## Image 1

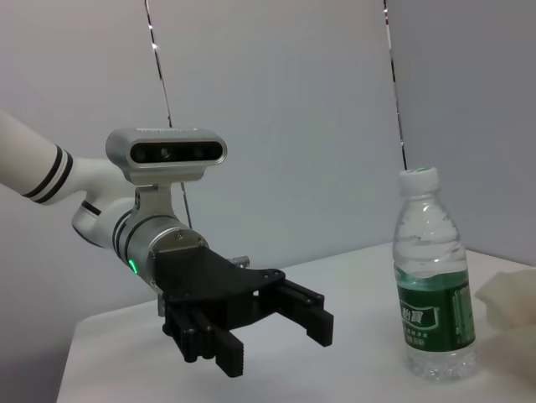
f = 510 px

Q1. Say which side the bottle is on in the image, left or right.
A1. right

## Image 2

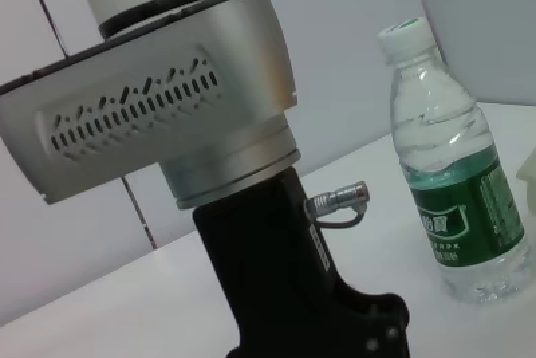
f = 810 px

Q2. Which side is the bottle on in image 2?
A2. right

